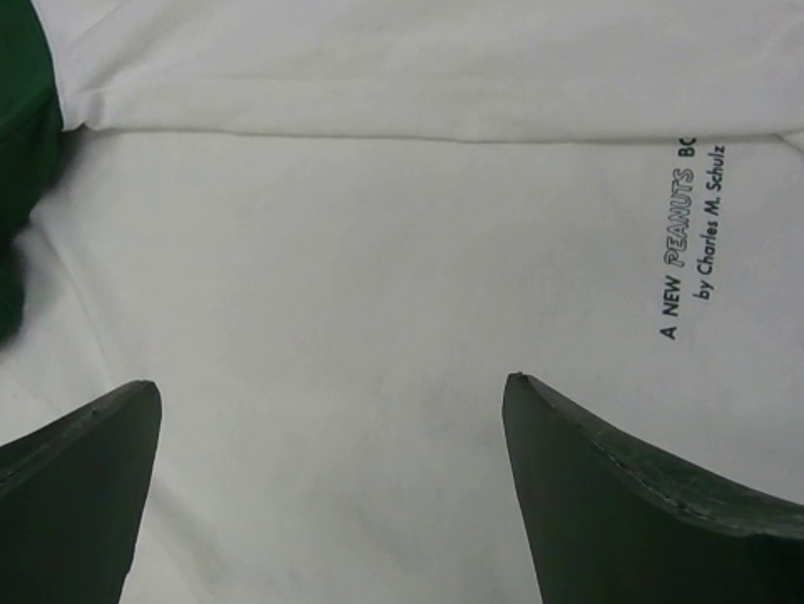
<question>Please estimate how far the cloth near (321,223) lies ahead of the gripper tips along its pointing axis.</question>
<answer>14.0 cm</answer>
